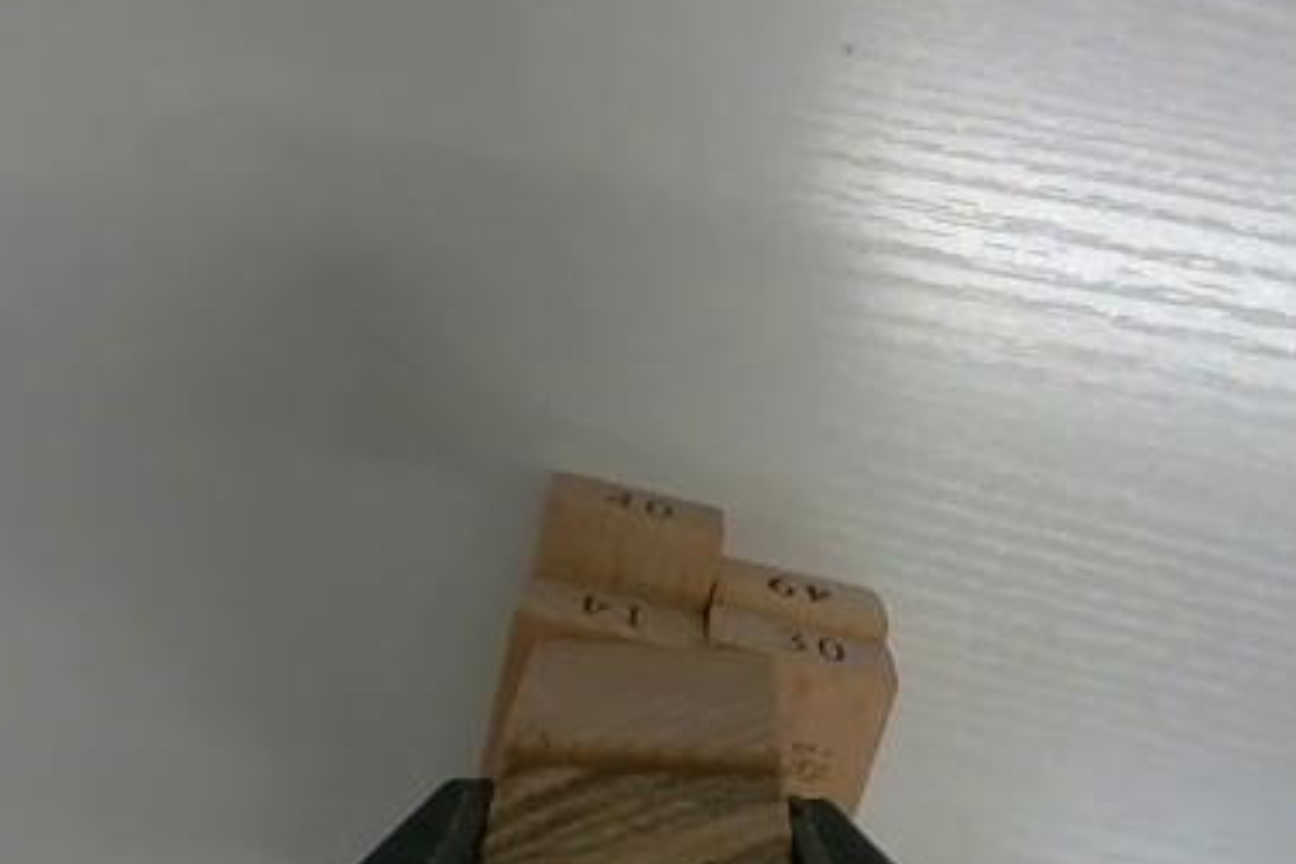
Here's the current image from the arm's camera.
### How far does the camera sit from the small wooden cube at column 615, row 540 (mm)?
Roughly 180 mm from the viewpoint.

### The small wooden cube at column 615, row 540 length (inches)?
My estimate is 1 in.

